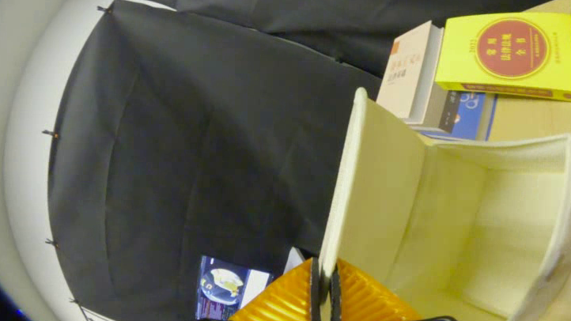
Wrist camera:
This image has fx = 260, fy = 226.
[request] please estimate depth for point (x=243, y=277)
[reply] Around 965 mm.
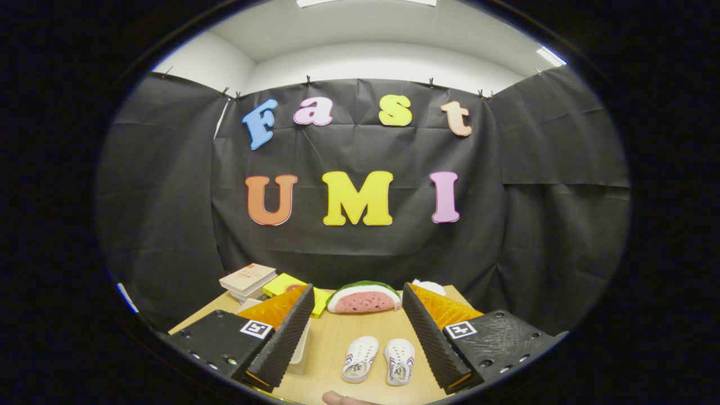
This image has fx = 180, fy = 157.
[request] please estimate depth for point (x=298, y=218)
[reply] Around 854 mm.
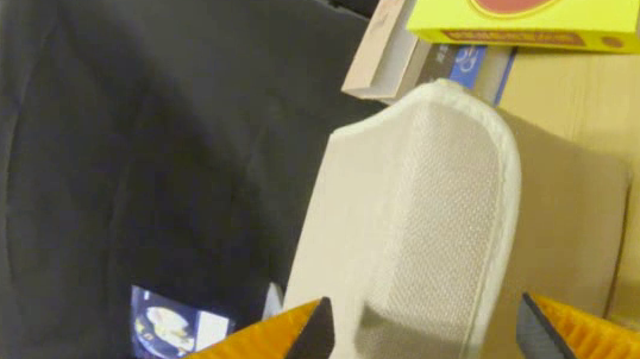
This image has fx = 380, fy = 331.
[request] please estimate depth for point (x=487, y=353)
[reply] Around 133 mm.
